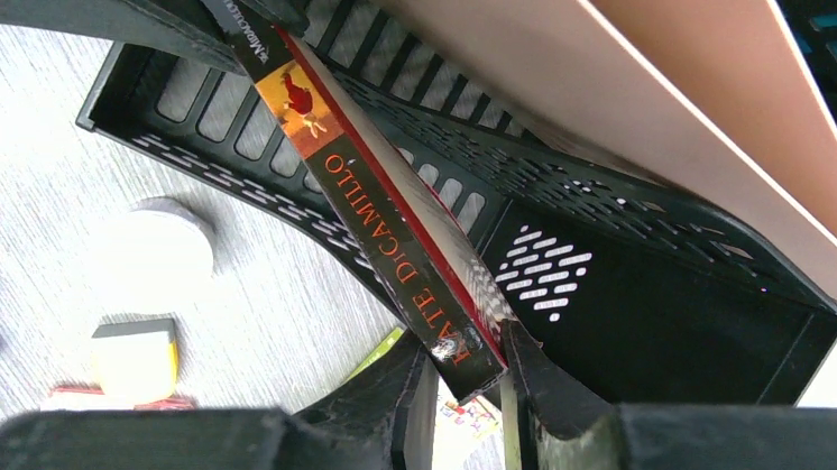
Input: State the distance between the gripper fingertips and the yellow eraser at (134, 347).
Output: 27.3 centimetres
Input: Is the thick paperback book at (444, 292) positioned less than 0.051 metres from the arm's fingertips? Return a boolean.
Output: True
